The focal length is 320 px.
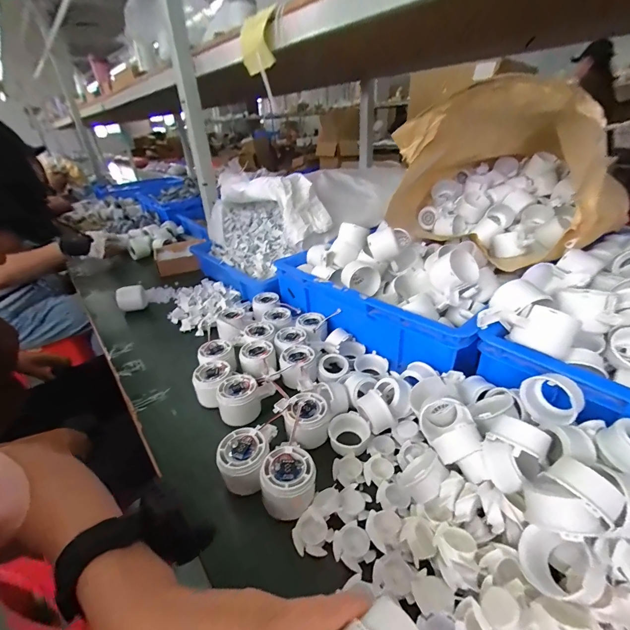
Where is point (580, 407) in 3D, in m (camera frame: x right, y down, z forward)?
(0.273, 0.095, 0.332)

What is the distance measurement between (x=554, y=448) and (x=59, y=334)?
1363mm

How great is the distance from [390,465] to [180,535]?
0.239 m

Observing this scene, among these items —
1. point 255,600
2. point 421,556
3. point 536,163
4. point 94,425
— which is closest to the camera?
point 255,600

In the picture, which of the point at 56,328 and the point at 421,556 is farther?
the point at 56,328

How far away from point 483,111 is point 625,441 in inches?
24.35

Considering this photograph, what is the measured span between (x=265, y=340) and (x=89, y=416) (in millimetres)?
380

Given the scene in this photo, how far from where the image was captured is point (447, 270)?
0.469 m

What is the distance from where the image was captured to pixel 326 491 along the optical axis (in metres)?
0.357

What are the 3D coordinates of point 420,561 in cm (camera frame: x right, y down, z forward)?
(9.7, 22.7, 29.7)

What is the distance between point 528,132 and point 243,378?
2.768ft

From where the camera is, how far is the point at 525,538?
0.925ft

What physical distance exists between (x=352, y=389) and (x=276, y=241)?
499 mm

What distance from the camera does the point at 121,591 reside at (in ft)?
0.650

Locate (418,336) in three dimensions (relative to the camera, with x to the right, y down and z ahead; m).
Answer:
(0.148, 0.030, 0.459)

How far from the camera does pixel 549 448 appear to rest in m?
0.312

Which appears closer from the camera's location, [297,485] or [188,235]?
[297,485]

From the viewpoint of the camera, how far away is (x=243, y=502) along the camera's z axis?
39.0 cm

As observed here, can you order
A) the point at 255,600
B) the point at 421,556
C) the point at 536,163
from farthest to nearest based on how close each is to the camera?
the point at 536,163 > the point at 421,556 > the point at 255,600

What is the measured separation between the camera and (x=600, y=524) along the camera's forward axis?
24.5cm

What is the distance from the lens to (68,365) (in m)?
0.777

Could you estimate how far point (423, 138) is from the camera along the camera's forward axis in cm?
62.3

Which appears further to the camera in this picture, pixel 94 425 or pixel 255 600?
pixel 94 425
